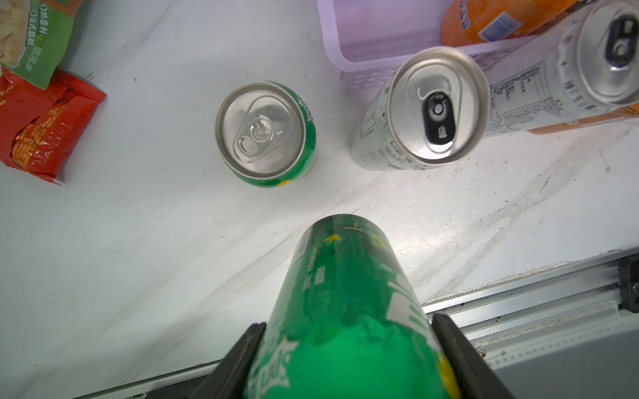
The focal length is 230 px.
| the green can at <345, 275> distance from viewpoint (centimeters) | 7.7 |
| point <236, 327> distance from viewpoint (centimeters) | 27.8 |
| point <579, 308> distance from viewpoint (centimeters) | 28.8 |
| point <86, 189> distance from viewpoint (centimeters) | 25.4 |
